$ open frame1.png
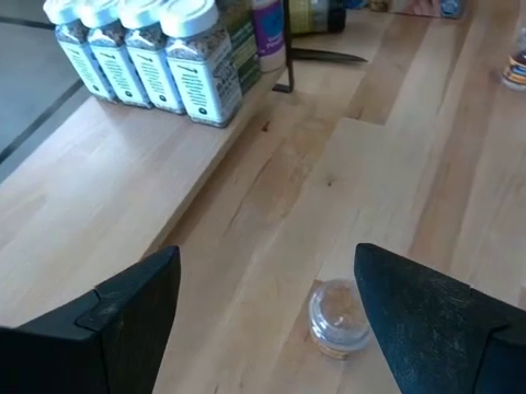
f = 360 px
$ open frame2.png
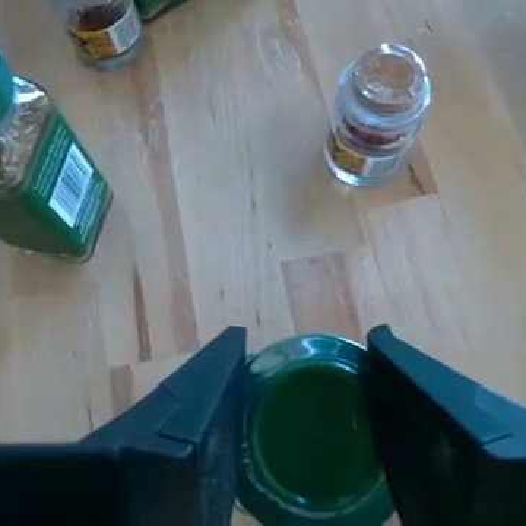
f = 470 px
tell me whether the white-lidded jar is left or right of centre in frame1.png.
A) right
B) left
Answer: B) left
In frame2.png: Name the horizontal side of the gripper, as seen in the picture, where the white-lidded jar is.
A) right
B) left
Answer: A) right
